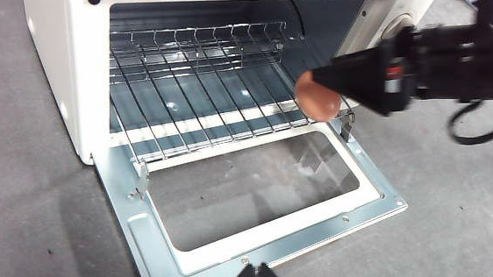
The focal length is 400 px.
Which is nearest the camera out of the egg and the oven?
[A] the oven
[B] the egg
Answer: A
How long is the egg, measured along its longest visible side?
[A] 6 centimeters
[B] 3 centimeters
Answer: A
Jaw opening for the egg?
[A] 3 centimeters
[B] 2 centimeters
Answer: A
